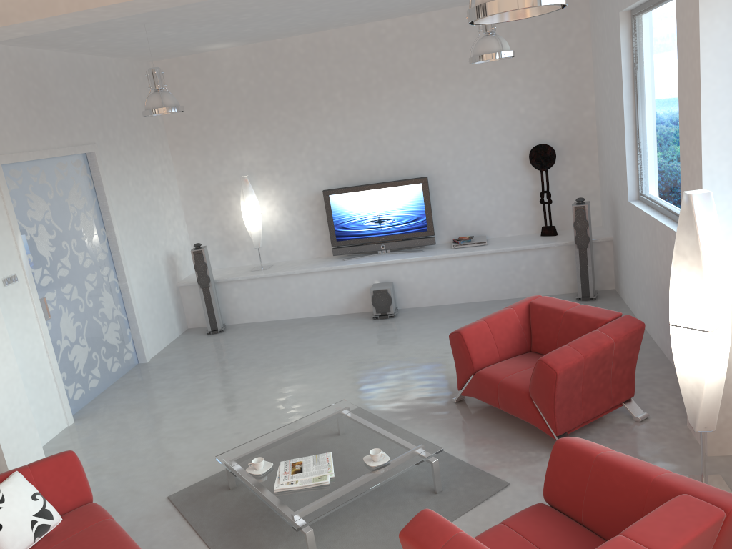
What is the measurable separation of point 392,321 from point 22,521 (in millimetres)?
4731

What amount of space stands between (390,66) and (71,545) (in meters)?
6.28

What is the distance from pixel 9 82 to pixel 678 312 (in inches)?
227

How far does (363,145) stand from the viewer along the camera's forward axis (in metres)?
8.17

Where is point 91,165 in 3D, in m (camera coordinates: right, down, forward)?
(-2.99, -1.19, 6.91)

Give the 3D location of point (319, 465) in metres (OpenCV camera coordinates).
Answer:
(-0.29, 1.21, 4.03)

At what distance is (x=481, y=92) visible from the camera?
777cm

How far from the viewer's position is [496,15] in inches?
103

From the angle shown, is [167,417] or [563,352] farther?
[167,417]

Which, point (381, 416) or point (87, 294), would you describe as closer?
point (381, 416)

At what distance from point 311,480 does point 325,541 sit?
358 mm

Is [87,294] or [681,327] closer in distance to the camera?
[681,327]

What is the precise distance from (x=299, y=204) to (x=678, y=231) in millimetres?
5758

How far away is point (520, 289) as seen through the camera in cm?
773

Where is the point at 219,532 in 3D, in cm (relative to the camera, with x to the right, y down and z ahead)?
(-93, 164, 403)

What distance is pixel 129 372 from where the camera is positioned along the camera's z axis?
7216mm

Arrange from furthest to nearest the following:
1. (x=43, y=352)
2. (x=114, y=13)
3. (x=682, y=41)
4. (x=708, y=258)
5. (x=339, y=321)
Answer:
(x=339, y=321), (x=43, y=352), (x=114, y=13), (x=682, y=41), (x=708, y=258)

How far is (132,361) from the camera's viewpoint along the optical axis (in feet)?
24.1

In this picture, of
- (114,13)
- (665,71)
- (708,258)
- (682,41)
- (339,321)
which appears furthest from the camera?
(339,321)

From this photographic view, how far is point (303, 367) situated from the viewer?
6574 millimetres

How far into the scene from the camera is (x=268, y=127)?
27.2 ft

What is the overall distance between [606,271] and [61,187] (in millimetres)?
6095

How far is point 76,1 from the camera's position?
393cm
